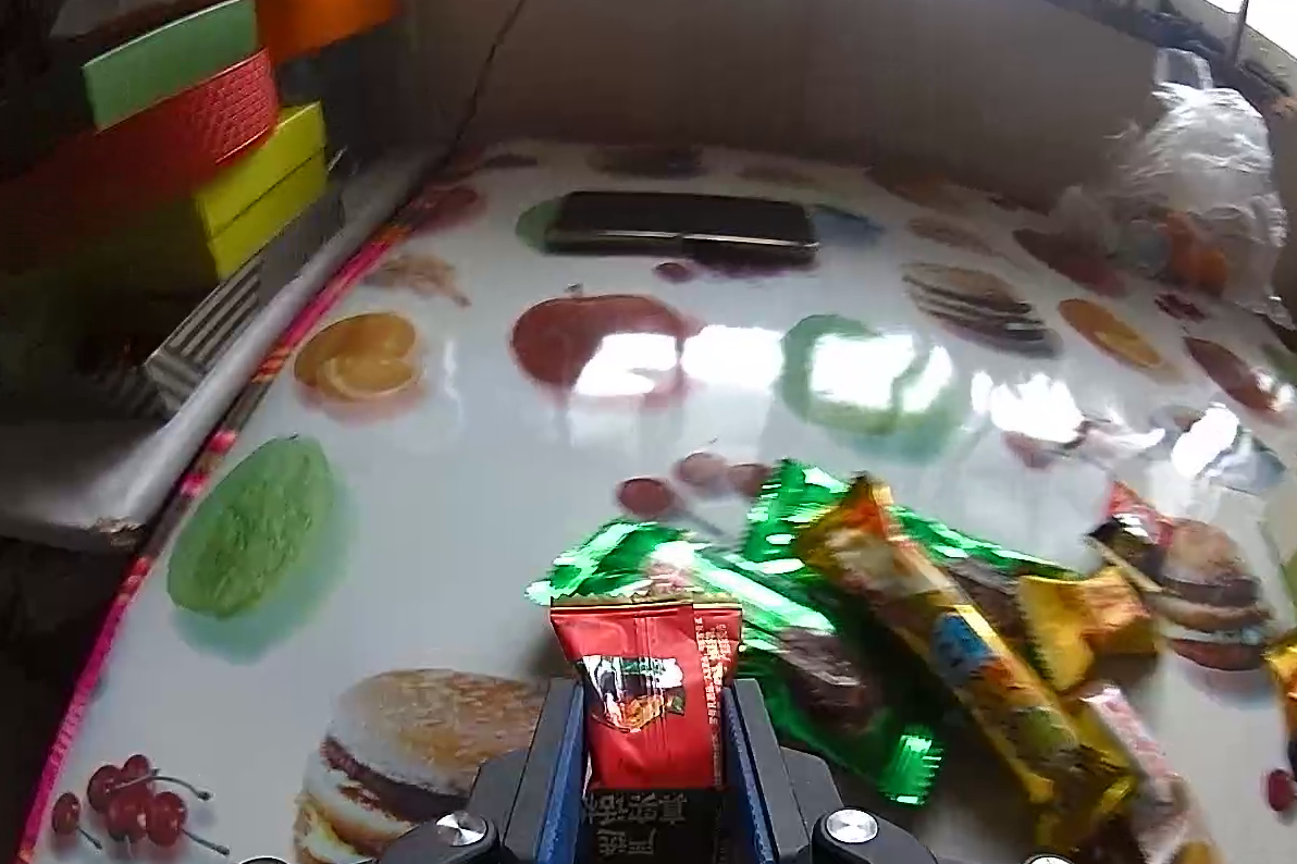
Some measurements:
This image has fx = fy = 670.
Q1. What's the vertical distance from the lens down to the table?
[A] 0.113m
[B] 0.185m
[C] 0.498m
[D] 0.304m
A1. [B]

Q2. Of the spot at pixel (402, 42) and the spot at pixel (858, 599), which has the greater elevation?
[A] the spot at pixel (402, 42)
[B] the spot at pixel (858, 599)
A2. [A]

